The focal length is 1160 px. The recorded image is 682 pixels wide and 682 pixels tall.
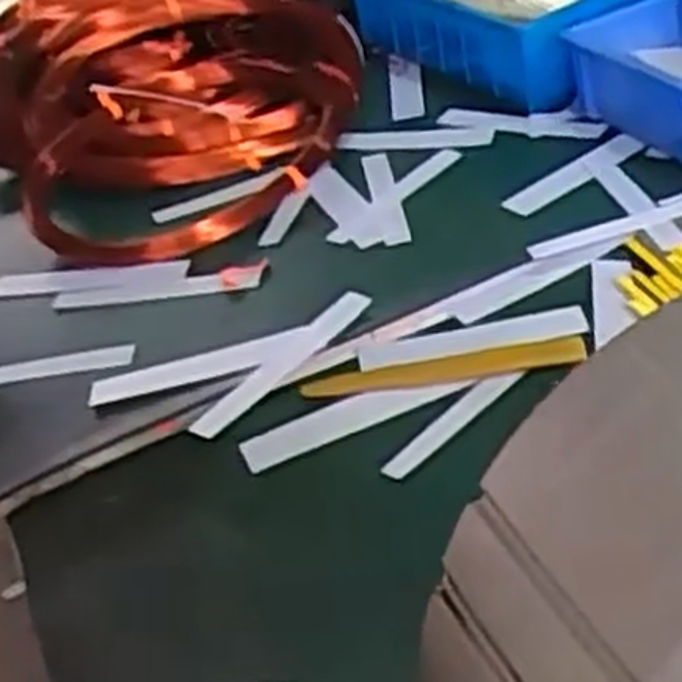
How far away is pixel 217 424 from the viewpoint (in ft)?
1.735

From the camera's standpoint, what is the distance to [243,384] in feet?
1.800

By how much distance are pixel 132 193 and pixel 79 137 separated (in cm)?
6.2

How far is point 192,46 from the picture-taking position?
2.804 feet

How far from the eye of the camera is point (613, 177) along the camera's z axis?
0.648 metres

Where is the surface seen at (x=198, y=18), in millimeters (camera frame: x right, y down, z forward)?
(-100, -225, 808)

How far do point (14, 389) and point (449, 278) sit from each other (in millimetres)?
218

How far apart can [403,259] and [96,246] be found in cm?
17.8

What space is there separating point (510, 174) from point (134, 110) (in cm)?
26.8

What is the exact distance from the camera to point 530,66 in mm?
731

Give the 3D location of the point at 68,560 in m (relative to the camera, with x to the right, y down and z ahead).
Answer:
(-0.110, 0.088, 0.498)

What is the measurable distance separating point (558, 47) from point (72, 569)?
0.421 m

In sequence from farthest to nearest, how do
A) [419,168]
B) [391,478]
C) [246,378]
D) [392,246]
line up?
[419,168], [392,246], [246,378], [391,478]

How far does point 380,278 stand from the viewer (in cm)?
60.0

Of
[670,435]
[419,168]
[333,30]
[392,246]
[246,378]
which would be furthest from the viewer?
[333,30]

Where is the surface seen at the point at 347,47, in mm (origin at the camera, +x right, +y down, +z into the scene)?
(4, -207, 811)

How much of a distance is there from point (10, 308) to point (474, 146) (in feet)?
0.932

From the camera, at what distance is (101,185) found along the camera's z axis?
74.1cm

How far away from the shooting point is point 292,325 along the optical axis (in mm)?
580

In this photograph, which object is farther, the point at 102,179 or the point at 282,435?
the point at 102,179

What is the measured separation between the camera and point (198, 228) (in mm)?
676

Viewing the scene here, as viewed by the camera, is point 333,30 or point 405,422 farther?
point 333,30

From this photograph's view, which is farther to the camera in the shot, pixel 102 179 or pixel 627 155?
pixel 102 179
